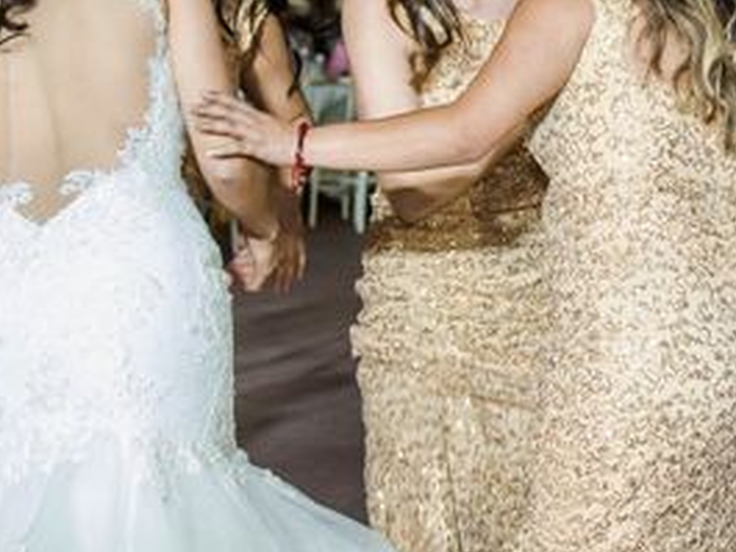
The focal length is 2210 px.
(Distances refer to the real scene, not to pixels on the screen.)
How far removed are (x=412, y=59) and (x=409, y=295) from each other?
332 millimetres

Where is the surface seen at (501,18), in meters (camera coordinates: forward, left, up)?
(3.12, -0.19, 0.37)

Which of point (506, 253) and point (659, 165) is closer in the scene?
point (659, 165)

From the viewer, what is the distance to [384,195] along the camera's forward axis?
121 inches

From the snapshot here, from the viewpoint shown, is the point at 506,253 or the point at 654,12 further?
the point at 506,253

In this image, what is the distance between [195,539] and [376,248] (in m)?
0.54

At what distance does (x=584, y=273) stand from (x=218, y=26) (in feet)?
2.26

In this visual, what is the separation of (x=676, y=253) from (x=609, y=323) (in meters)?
0.11

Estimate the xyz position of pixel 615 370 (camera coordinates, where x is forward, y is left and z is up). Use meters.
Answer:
(2.49, -0.28, -0.11)

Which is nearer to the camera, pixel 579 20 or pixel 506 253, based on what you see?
pixel 579 20

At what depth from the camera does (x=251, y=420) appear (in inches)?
258

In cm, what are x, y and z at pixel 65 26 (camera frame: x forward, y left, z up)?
(283, 39, 32)

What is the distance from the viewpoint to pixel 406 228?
10.2 feet

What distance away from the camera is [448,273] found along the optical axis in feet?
10.1

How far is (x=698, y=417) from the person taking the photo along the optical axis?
8.18 ft

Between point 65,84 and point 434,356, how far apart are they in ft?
2.14

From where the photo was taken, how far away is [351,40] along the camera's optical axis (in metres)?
3.06

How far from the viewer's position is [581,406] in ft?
8.27

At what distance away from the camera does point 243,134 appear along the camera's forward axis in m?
2.51

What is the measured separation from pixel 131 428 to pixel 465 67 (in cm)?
68

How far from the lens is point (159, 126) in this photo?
2894 mm
